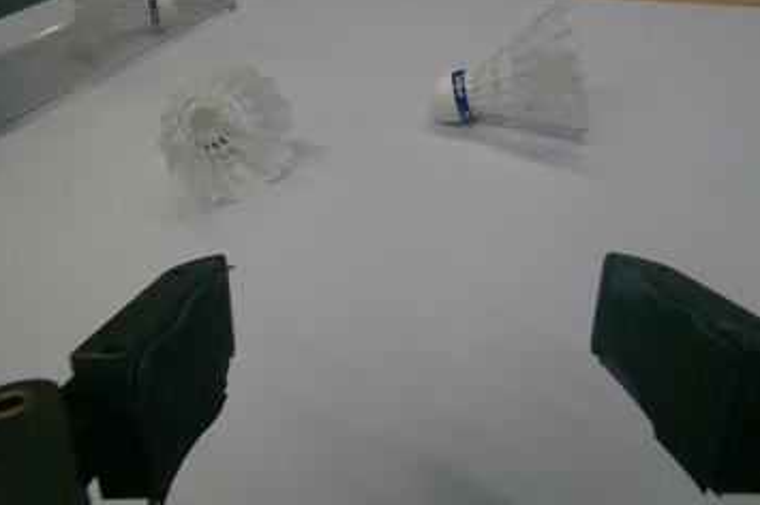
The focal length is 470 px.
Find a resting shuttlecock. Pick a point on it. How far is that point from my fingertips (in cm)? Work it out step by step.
Where the fingertips would meet: pixel (410, 283), depth ≈ 11.2 cm
Resting shuttlecock: pixel (517, 93), depth ≈ 22.7 cm
Forward = object depth − fingertip depth = 22.7 − 11.2 = 11.5 cm
Right of the fingertips ≈ 6.2 cm
Down from the fingertips ≈ -8.5 cm
Total distance = √(forward² + right² + down²) = √(11.5² + 6.2² + (-8.5)²) = 15.6 cm
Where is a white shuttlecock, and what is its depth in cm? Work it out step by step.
Pixel: (225, 120)
Edges: (167, 165), (288, 105)
Span in the image = √((288 − 167)² + (165 − 105)²) = 135 px
Actual span ≈ 6.4 cm
Distance = focal length × actual span / span in the image = 470 × 6.4 / 135 = 22.3 cm
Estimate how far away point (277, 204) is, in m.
0.23
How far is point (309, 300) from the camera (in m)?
0.18
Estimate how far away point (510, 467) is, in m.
0.13
